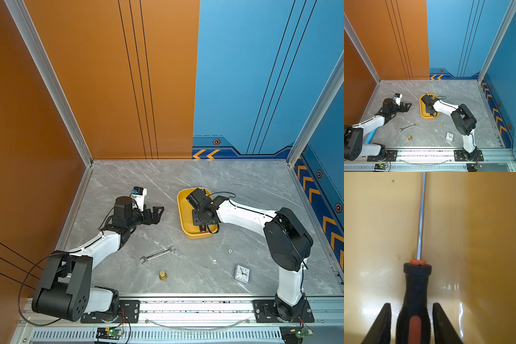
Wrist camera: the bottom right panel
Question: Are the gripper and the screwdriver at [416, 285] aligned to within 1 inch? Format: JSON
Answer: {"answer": true}

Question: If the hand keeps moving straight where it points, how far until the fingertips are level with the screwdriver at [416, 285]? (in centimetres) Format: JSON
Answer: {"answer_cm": 1.1}

